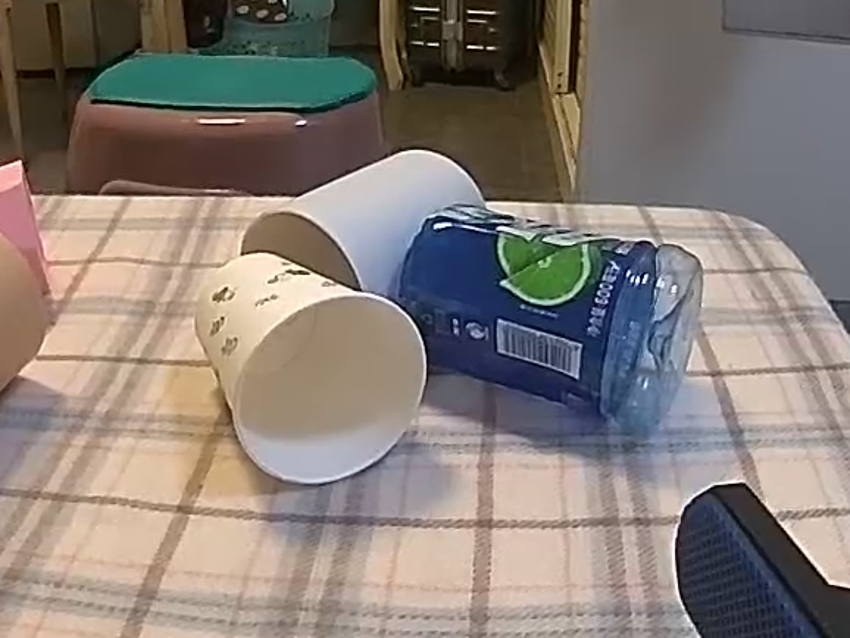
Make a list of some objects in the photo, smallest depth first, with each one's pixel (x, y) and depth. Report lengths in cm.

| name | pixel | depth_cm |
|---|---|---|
| white paper cup | [319, 378] | 30.6 |
| blue plastic bottle | [605, 327] | 31.1 |
| white paper cup | [356, 230] | 36.6 |
| green-topped stool | [191, 122] | 87.3 |

